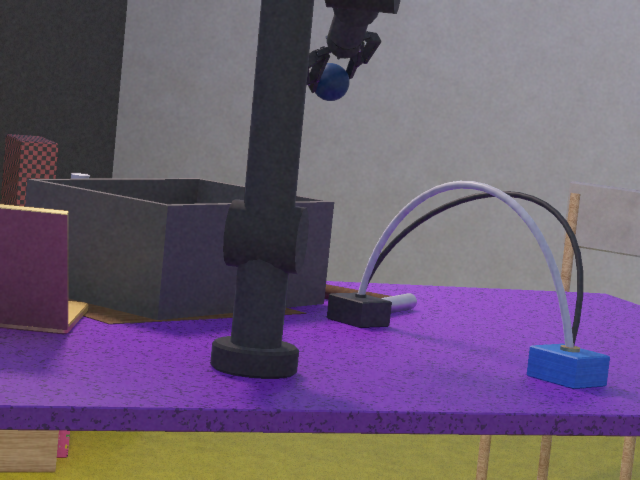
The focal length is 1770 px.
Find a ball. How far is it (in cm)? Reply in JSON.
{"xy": [333, 83], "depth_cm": 261.4}
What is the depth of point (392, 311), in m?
2.888
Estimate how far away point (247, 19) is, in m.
6.749
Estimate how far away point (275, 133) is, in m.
2.230
